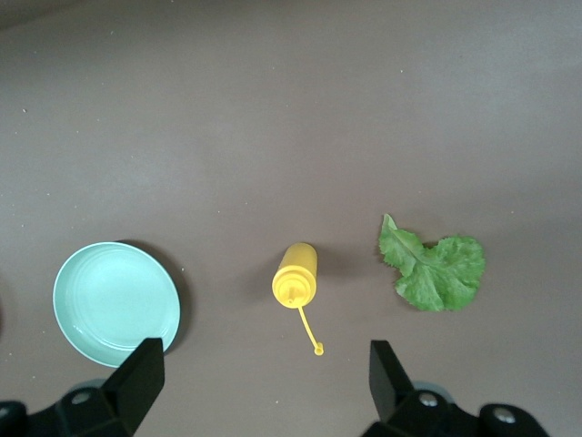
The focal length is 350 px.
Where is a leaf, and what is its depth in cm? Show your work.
Location: (441, 275)
Opposite edges: (383, 256), (479, 282)
Size in the image = √((479 − 383)² + (282 − 256)²) = 99 px
Physical size ≈ 14.2 cm
Distance = focal length × physical size ÷ size in the image = 350 × 14.2 ÷ 99 = 50.2 cm
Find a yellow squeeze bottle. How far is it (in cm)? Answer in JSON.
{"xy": [296, 277], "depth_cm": 36.9}
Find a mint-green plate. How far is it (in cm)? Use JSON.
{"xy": [114, 296], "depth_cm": 54.3}
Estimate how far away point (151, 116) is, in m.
0.505
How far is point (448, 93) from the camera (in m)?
0.466
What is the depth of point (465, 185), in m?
0.482
